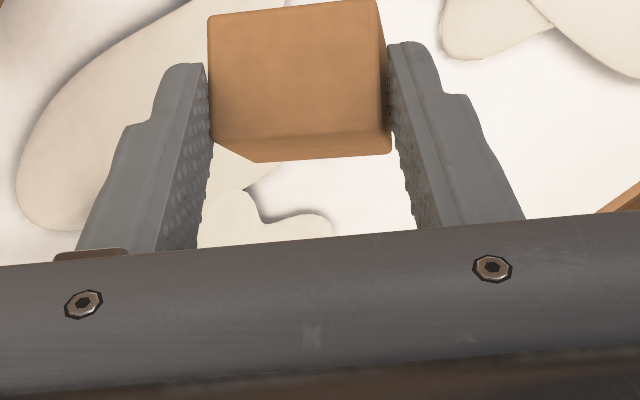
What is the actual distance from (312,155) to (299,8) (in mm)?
45

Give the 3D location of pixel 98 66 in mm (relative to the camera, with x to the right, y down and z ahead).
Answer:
(-127, -77, 342)

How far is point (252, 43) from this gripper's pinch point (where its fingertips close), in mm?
17

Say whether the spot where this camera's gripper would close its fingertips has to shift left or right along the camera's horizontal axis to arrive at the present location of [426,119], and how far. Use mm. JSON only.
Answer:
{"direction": "right", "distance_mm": 28}

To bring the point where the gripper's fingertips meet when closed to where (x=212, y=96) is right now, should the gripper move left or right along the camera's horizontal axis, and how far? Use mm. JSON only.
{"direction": "left", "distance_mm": 22}

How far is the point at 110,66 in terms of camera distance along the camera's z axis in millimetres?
341

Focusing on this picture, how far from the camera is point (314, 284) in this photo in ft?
0.239

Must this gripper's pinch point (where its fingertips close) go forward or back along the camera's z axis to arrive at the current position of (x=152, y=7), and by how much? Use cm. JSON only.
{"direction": "forward", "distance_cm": 17.1}

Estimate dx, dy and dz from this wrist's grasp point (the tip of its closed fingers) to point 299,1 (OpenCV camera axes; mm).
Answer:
(-6, -80, 172)

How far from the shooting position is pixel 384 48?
169 mm

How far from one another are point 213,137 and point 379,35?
5.0cm

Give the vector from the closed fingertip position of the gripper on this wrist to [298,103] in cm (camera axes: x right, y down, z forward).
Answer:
(0.0, 0.7, -1.2)

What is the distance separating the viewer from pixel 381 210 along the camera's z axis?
0.429 meters

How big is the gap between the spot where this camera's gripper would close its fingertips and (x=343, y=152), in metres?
0.026

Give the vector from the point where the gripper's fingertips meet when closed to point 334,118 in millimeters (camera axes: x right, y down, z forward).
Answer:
(9, 11, -14)

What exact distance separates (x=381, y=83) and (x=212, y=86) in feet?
0.142

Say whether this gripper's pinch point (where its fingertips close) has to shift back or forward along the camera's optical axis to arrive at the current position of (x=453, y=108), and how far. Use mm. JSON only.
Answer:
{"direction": "back", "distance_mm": 36}

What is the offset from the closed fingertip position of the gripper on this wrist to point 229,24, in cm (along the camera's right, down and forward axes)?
(-1.8, -1.5, -0.7)

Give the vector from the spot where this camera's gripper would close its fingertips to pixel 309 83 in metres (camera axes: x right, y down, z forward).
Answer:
(0.003, 0.002, -0.012)

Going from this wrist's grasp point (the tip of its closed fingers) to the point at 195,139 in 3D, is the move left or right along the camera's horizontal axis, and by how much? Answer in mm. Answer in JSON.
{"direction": "left", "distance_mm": 23}
